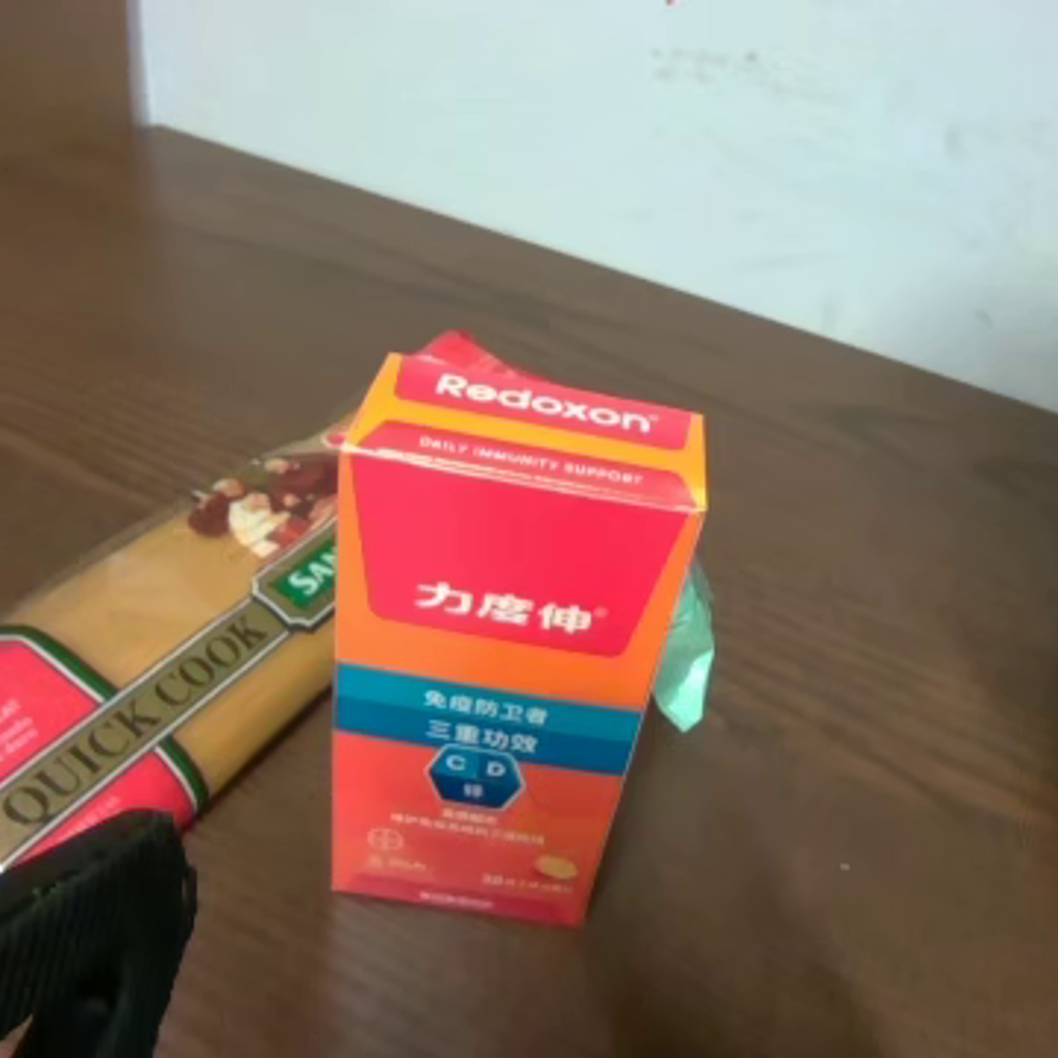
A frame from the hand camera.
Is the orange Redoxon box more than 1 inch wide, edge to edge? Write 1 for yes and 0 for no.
1

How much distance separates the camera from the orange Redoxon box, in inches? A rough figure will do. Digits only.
7

